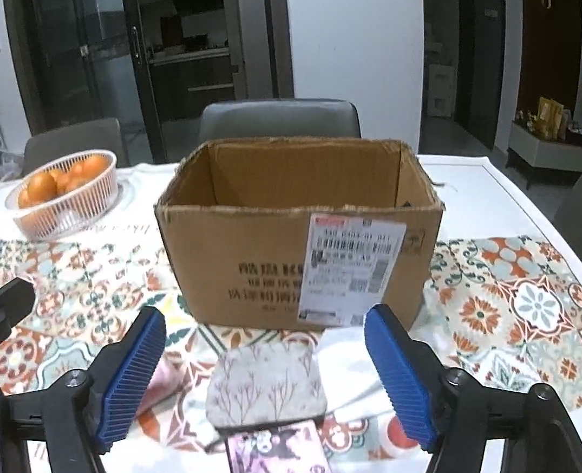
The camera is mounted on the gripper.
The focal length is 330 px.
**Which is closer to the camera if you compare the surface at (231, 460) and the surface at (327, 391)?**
The surface at (231, 460)

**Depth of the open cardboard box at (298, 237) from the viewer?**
253 mm

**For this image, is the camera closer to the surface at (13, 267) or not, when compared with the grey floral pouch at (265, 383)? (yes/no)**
No

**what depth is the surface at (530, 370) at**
258 mm

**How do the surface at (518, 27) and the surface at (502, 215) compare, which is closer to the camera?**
The surface at (502, 215)

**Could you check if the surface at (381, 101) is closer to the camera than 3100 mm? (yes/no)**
Yes

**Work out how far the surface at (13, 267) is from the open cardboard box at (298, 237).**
503 mm

